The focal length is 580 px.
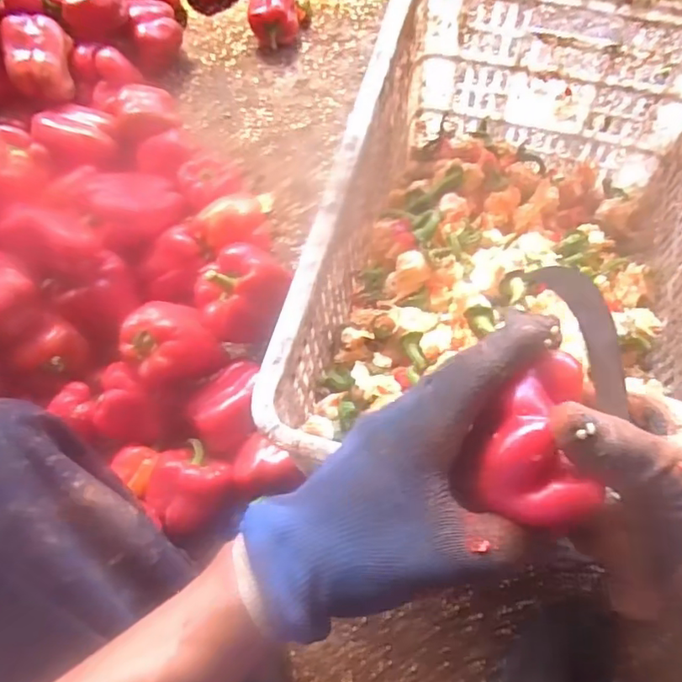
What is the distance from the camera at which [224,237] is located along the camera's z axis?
767 mm

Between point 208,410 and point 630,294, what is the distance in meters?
0.48

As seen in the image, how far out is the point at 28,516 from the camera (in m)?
0.28

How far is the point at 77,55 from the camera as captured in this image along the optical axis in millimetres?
857

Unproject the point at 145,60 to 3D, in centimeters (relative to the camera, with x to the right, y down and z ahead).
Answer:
(-29.4, -41.9, 91.5)

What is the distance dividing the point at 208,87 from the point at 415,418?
0.84 m

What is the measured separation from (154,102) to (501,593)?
2.560ft

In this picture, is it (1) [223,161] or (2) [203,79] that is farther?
(2) [203,79]

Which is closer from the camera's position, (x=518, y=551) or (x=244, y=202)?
(x=518, y=551)

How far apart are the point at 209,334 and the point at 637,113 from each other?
1.804 feet

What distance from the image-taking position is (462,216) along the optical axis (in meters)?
0.67

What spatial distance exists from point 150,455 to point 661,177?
0.69 meters

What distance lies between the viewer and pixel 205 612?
0.25m

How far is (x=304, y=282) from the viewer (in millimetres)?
455

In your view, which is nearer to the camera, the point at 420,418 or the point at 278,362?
the point at 420,418

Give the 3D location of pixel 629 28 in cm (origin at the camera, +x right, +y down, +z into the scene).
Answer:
(29.0, -31.3, 59.9)

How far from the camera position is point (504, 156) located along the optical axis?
0.75 metres

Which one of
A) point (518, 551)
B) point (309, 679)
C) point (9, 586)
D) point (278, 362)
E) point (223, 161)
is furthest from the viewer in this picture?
point (223, 161)

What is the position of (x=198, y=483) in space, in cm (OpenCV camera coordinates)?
(-15.2, 15.4, 61.9)

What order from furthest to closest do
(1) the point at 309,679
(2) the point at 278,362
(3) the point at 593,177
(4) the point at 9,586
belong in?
(3) the point at 593,177 > (1) the point at 309,679 > (2) the point at 278,362 > (4) the point at 9,586

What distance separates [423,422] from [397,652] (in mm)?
467

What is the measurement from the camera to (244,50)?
0.97 meters

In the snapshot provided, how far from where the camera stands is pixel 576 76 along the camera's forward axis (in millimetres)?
664
